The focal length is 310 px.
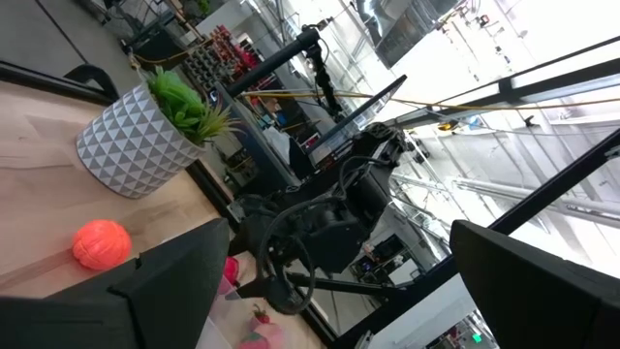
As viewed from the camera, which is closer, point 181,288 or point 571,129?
point 181,288

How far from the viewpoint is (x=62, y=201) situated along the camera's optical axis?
41.0cm

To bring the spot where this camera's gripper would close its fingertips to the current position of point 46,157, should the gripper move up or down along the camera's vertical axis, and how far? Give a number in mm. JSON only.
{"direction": "up", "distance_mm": 49}

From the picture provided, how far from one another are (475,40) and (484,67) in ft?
1.077

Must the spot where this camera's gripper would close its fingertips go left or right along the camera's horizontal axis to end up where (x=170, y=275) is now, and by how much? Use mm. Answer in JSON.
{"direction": "left", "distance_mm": 42}

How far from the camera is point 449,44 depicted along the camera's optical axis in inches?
151.93

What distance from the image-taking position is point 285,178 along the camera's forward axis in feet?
4.481

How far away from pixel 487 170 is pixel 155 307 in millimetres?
5236

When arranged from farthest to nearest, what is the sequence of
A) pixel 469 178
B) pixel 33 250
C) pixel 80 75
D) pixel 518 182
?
1. pixel 469 178
2. pixel 518 182
3. pixel 80 75
4. pixel 33 250

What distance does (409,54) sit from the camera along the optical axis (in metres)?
4.571

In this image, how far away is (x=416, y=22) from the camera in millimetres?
3994

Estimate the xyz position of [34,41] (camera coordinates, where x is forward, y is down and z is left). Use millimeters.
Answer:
(2526, -1115, 2263)

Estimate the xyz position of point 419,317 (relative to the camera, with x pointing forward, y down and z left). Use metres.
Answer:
(3.445, 1.534, -1.183)

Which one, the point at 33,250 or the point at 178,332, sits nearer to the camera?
the point at 178,332

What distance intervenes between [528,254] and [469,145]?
525.9 centimetres

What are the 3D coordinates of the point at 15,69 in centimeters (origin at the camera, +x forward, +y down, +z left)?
(47.8, -16.8, 45.6)

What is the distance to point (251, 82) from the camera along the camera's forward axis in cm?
138.4

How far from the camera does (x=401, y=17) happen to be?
4.203 metres

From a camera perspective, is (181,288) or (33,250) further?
(33,250)

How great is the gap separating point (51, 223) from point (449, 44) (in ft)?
14.403

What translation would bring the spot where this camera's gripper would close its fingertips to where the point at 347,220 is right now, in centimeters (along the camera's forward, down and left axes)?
(27.5, 3.2, -3.2)

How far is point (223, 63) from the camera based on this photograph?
167.59 inches

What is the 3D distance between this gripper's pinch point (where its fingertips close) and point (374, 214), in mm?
308

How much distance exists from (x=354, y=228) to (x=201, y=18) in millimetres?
5107

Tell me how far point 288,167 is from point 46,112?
107.4cm

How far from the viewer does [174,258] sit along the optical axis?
0.243 feet

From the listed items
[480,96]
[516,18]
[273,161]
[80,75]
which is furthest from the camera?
[516,18]
